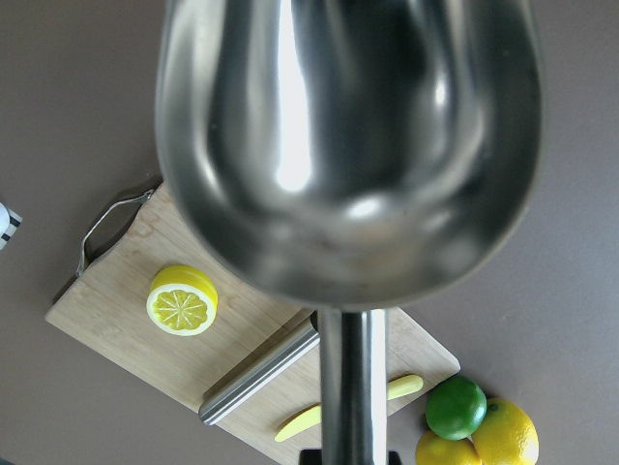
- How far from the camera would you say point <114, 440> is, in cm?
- 52.0 centimeters
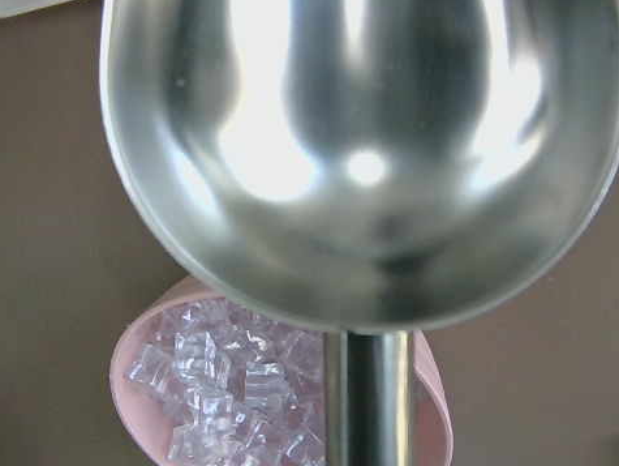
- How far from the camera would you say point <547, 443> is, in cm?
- 44.4 centimeters
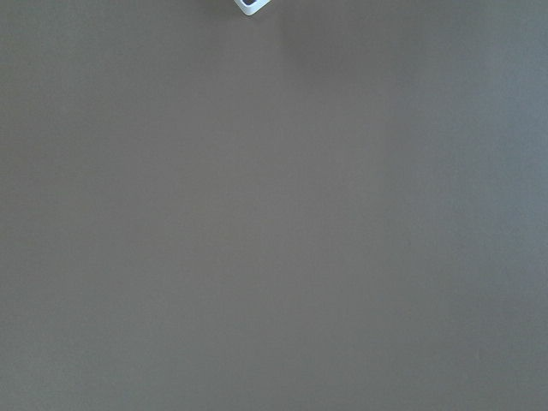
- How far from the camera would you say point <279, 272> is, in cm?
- 32.9 centimeters
